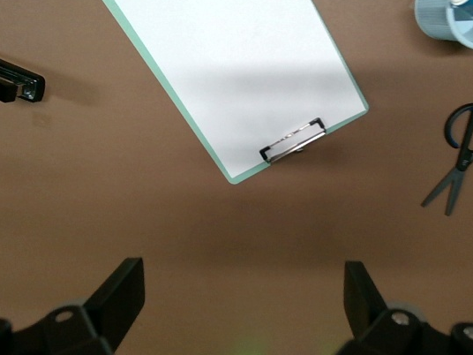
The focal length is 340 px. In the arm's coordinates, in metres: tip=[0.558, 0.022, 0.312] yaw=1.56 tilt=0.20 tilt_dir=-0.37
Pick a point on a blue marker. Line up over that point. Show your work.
Blue marker: pixel (462, 0)
Spot straight below the gripper: (275, 119)
Error right in the picture ≈ 0.172 m
Error up in the picture ≈ 0.136 m
Picture right, in the arm's axes = (cos(yaw), sin(yaw)) = (cos(1.56), sin(1.56)) = (0.011, 1.000)
Picture up, in the arm's axes = (-sin(yaw), cos(yaw)) = (-1.000, 0.011)
Move = error right × picture right + error up × picture up = 0.172 × (0.011, 1.000) + 0.136 × (-1.000, 0.011) = (-0.134, 0.173) m
Goal = tip + move = (0.558, 0.022) + (-0.134, 0.173) = (0.424, 0.195) m
Distance to move = √((-0.134)² + 0.173²) = 0.219 m
Lined up already (within 0.02 m)? 0.219 ≥ 0.02, so no
